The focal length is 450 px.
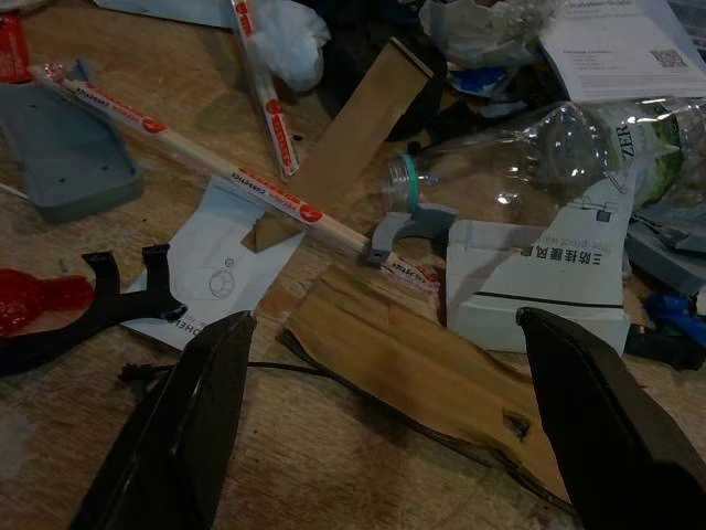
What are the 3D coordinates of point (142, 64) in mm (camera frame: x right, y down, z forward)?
(-132, -121, 274)

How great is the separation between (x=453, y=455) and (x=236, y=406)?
0.10 meters

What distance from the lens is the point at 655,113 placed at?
0.23 meters

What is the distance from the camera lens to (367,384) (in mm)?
165

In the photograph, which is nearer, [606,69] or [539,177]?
[539,177]

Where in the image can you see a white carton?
(542, 283)

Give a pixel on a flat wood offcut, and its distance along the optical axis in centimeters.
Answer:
[418, 370], 16.8 centimeters

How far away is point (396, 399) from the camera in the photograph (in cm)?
16.1

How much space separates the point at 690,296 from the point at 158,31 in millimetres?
352

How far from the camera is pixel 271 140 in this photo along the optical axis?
251 mm

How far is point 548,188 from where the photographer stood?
0.723ft

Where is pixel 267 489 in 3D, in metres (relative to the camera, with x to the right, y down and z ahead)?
(-0.029, 0.076, 0.148)

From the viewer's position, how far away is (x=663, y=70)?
261 mm

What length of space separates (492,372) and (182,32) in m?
0.29

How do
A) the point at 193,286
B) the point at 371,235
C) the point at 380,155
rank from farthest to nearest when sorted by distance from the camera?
the point at 380,155 > the point at 371,235 > the point at 193,286

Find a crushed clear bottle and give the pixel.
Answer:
[553,144]

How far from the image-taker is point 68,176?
20.9 centimetres

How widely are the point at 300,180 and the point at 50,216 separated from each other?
111 mm

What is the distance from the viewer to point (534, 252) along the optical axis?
180 millimetres

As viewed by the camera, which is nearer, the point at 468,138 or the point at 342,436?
the point at 342,436
